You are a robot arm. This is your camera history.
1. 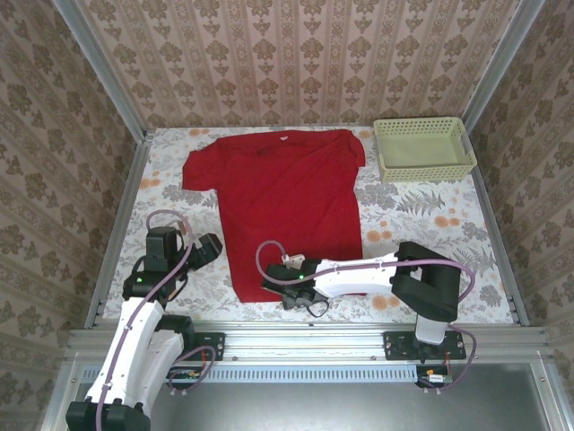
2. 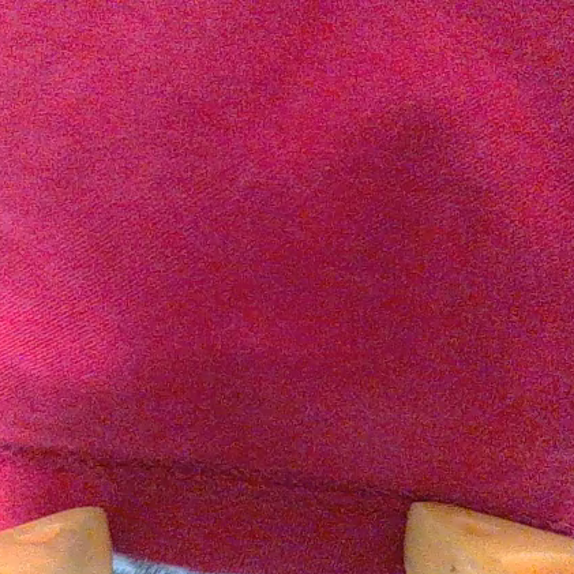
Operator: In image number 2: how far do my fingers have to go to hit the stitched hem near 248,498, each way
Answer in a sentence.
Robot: The end effector reaches the stitched hem near 248,498 with its fingertips after moving 0.2cm left, 0.3cm up and 0.4cm forward.
